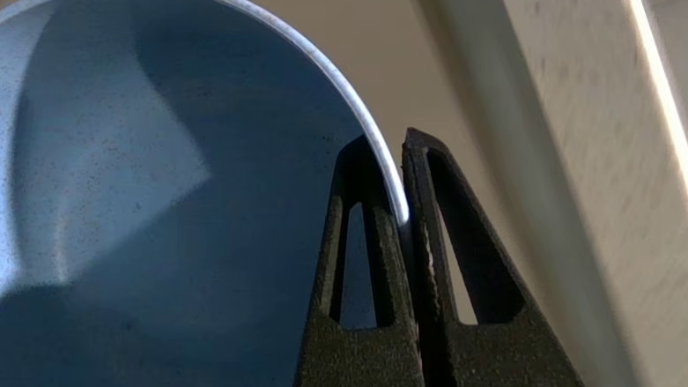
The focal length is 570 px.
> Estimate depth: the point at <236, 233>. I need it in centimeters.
16.8 centimeters
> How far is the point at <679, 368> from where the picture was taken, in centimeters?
19.8 centimeters
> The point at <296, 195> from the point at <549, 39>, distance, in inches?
3.7 inches
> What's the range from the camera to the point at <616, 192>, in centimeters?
18.7 centimeters
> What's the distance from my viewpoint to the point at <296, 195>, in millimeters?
161 millimeters
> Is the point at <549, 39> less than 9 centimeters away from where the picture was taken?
No
